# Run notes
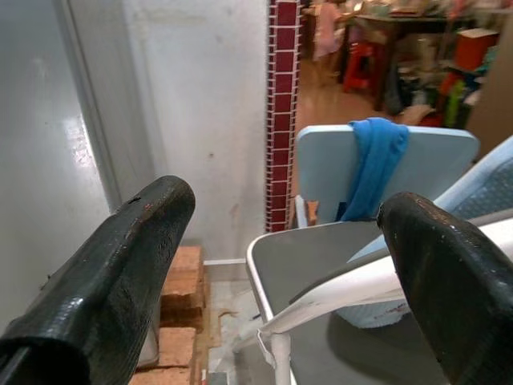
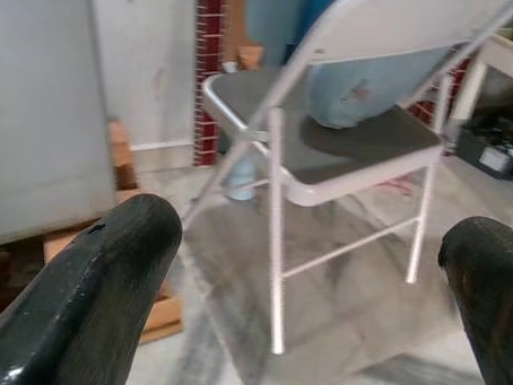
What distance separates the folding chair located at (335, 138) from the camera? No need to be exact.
0.85 m, roughly.
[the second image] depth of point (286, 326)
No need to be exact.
About 0.99 m from the camera.
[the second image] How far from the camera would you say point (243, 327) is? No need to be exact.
The depth is 0.98 m.
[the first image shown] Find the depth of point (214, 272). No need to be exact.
Depth: 1.13 m.
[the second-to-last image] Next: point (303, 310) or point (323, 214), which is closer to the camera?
Pretty sure it's point (303, 310).
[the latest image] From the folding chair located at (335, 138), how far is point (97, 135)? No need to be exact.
The distance is about 0.42 m.
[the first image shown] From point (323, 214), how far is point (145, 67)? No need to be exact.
Approximately 0.57 m.
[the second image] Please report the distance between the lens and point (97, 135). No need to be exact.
0.80 m.
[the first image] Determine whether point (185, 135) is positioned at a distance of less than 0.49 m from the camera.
no
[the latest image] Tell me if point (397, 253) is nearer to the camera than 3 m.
yes
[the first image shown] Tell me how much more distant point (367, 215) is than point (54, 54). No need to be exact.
Depth difference is 0.38 m.
